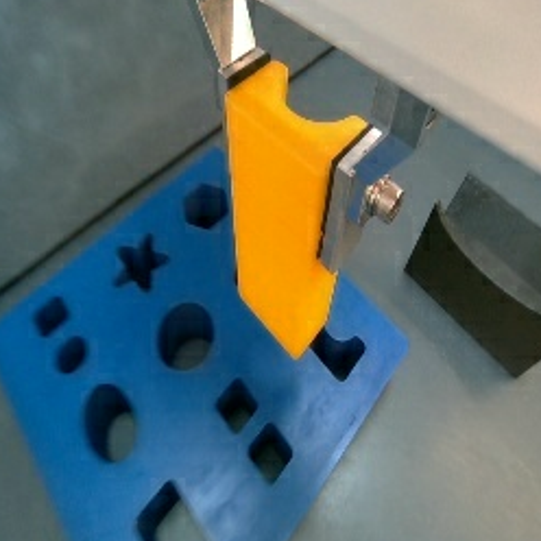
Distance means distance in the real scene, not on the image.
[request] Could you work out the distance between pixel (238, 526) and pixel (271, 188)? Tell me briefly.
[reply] Best guess: 0.16 m.
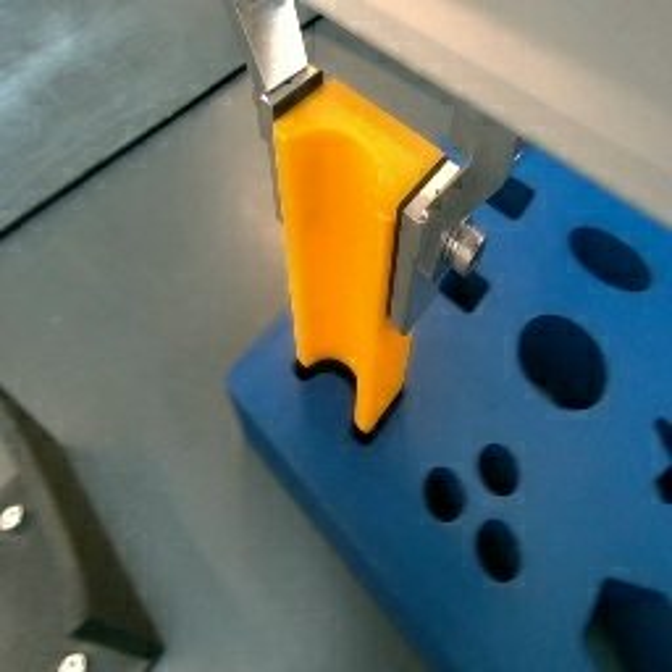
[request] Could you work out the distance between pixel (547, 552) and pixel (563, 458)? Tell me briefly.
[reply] Best guess: 0.03 m.
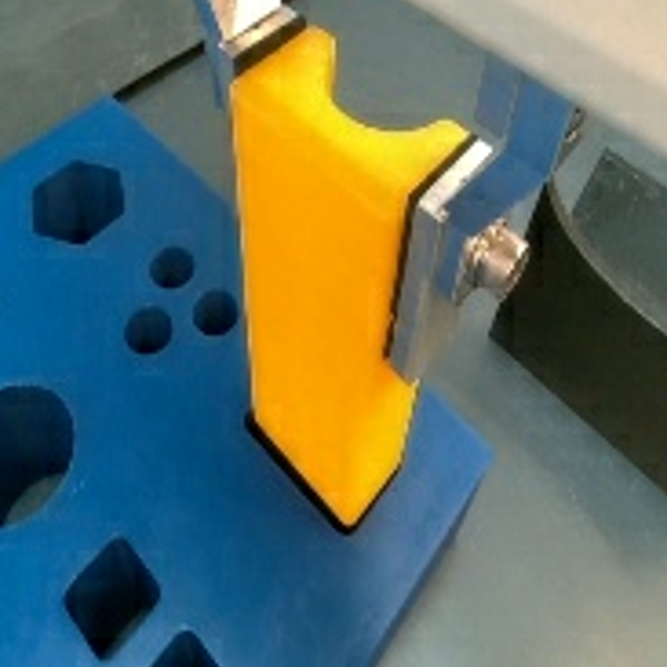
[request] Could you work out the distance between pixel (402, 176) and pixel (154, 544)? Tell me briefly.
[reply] Best guess: 0.12 m.
